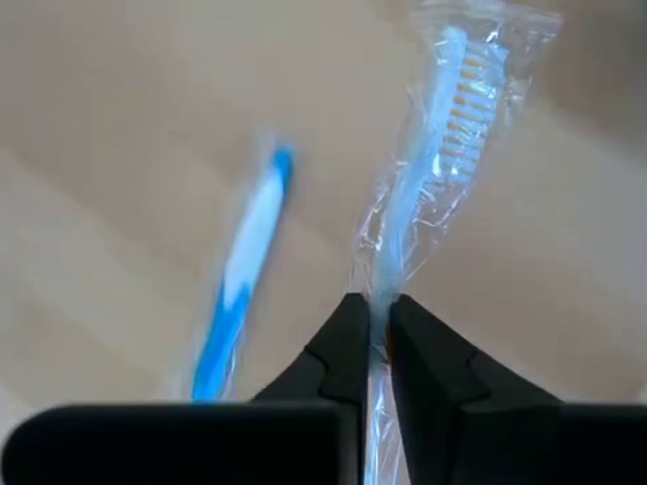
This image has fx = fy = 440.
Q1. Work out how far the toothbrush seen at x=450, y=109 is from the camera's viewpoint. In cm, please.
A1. 17.5

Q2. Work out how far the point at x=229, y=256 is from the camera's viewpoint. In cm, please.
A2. 19.1

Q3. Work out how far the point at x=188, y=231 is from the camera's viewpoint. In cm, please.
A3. 19.5

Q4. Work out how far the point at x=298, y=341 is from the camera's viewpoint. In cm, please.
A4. 18.7

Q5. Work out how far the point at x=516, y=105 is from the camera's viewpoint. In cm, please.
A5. 17.1

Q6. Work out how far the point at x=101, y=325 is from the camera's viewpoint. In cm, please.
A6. 20.3

